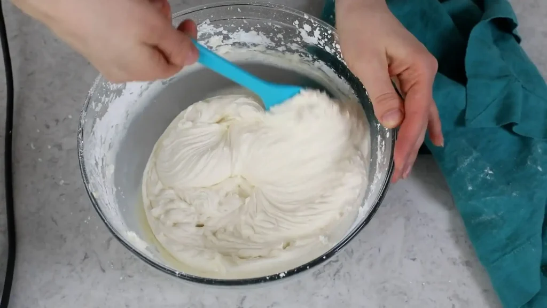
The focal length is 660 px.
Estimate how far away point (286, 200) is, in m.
0.568
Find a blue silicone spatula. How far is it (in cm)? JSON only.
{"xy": [246, 78], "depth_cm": 55.6}
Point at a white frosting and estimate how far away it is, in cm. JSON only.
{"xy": [255, 182], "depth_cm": 58.1}
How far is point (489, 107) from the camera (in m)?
0.569
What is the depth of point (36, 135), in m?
0.616
